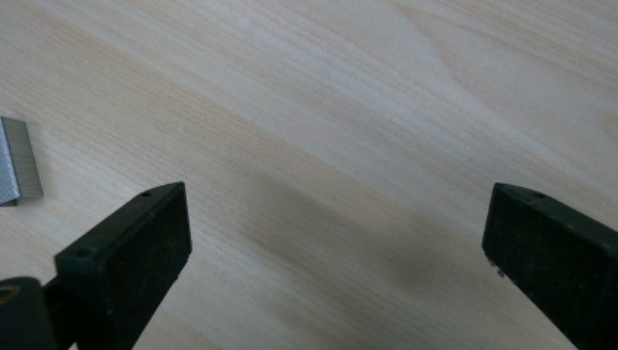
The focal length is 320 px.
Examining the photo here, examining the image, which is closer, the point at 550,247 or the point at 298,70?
the point at 550,247

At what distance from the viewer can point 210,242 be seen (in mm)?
125

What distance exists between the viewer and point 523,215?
77 millimetres

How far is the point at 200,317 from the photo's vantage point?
0.404ft

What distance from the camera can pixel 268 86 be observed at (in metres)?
0.13

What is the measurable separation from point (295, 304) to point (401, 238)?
0.156 feet

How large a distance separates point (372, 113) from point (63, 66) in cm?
13.3

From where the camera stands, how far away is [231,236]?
0.12m

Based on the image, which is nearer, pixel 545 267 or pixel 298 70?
pixel 545 267

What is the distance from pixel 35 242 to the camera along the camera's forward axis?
0.428 feet

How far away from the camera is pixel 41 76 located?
136 millimetres

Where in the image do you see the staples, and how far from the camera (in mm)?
[16, 168], 122 mm

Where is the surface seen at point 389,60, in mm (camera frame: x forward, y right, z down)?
(124, 32, -45)

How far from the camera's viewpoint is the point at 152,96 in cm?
13.1

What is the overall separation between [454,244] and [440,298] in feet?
0.07

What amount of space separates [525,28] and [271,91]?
10.1 cm

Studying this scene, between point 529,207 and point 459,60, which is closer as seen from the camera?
point 529,207

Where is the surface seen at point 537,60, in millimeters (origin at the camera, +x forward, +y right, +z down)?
(120, 88, -44)
